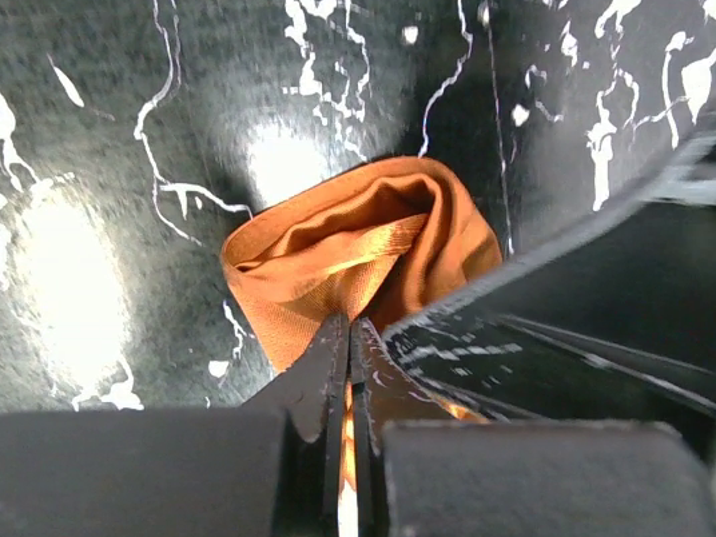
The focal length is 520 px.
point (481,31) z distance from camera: 7 in.
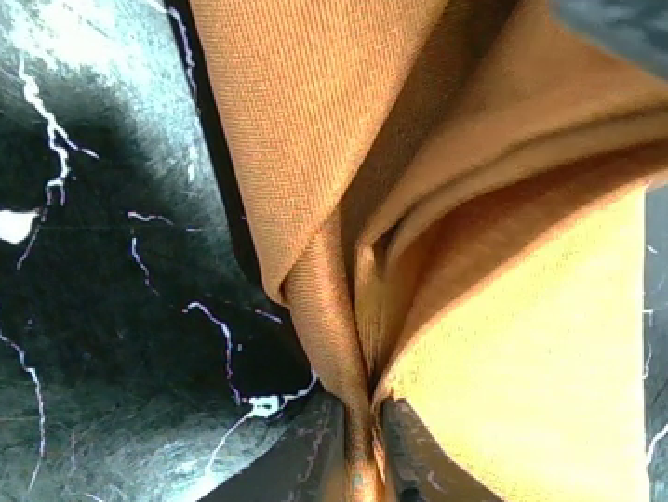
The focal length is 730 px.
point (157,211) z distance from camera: 5 in.
